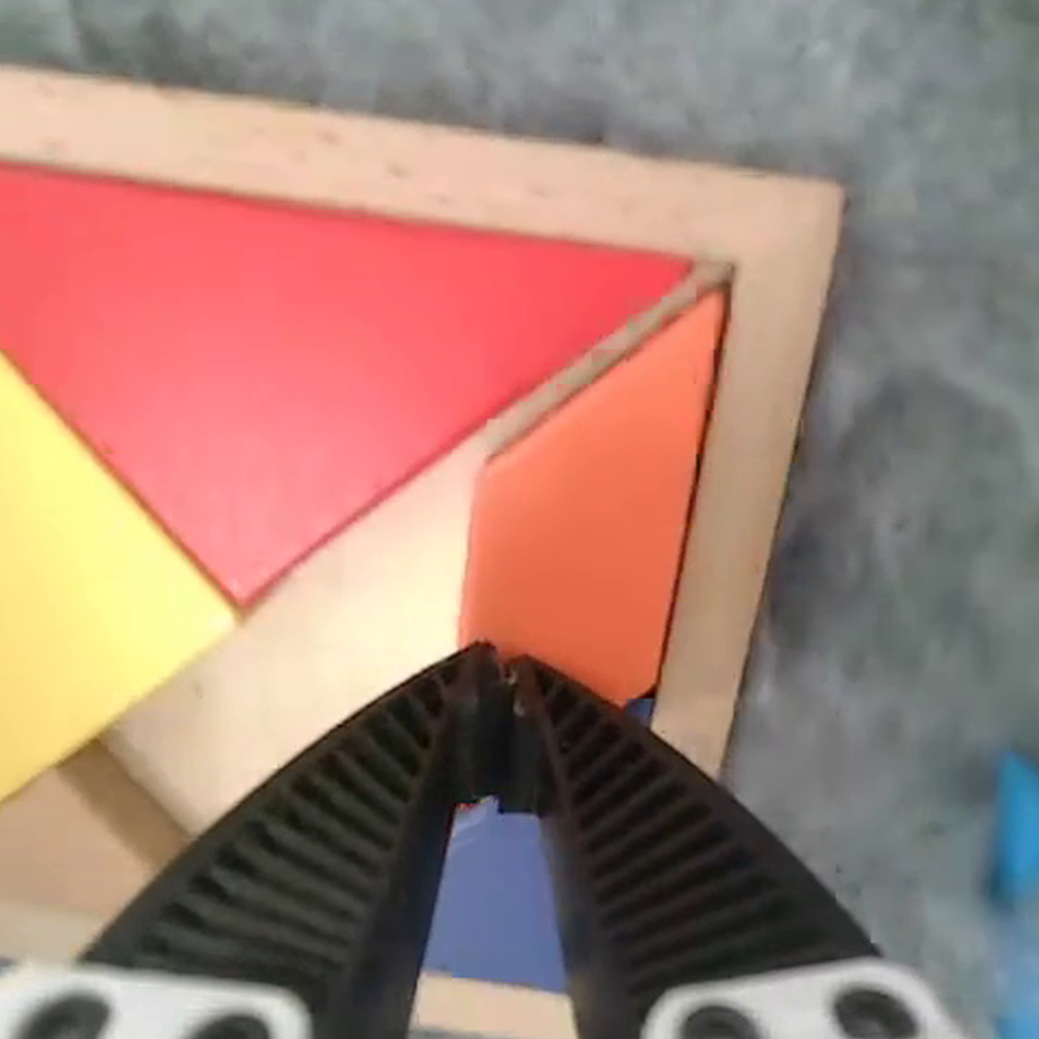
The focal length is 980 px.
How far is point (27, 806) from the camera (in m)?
0.134
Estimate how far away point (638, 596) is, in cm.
11.9
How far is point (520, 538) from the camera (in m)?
0.117
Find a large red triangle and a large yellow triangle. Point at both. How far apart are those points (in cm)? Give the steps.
Large red triangle: at (263, 361), depth ≈ 11.2 cm
Large yellow triangle: at (29, 605), depth ≈ 12.4 cm
Offset across the image ≈ 4.4 cm
Depth offset = 12.4 − 11.2 = 1.2 cm
Straight-line distance = √(offset across the image² + depth offset²) = √(4.4² + 1.2²) = 4.6 cm
